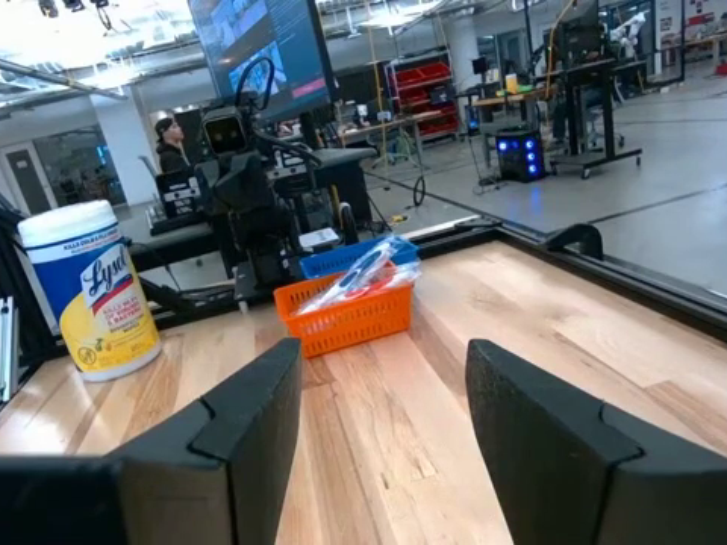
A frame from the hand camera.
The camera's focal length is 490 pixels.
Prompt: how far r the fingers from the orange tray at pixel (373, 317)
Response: That's about 42.0cm.

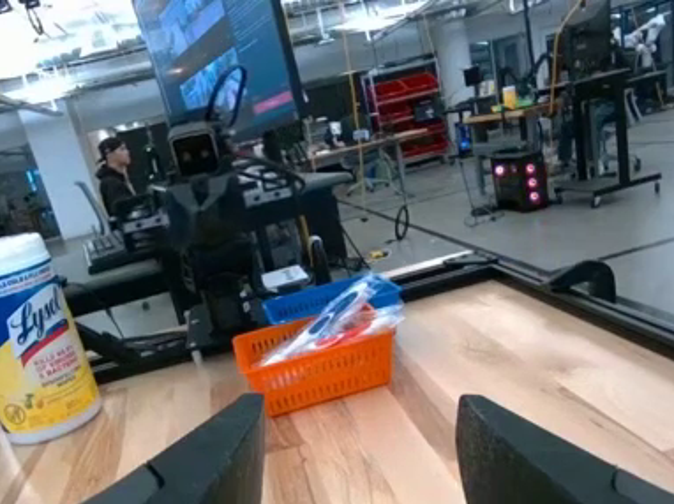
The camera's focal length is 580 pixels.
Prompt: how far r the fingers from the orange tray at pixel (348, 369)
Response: That's about 42.0cm.

